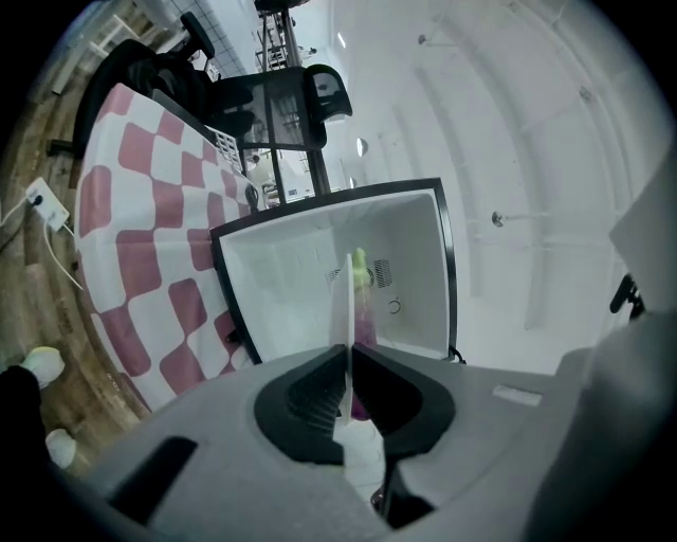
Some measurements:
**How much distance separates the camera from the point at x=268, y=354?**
Approximately 0.338 metres

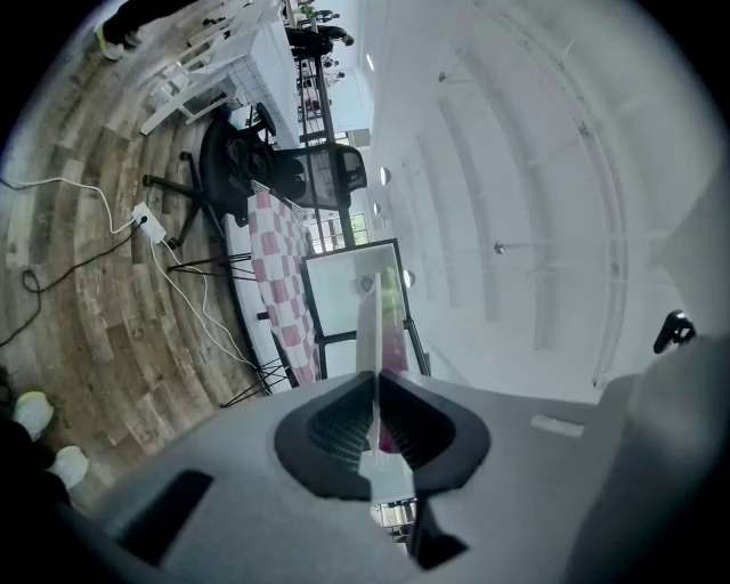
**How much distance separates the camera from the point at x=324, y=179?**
Approximately 1.033 metres

